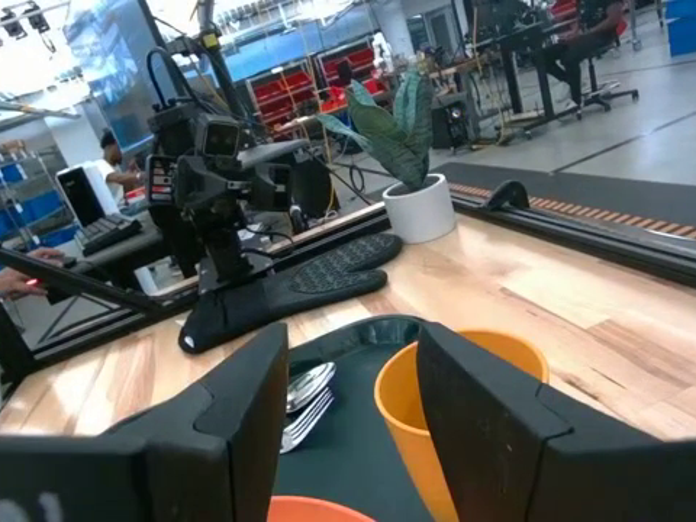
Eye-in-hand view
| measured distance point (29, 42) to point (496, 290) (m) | 5.47 |
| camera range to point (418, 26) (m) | 5.35 |
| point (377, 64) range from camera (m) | 5.28 |
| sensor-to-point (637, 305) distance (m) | 0.42 |
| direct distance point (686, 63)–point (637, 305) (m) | 6.72 |
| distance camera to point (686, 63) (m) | 5.65 |
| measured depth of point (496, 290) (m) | 0.52 |
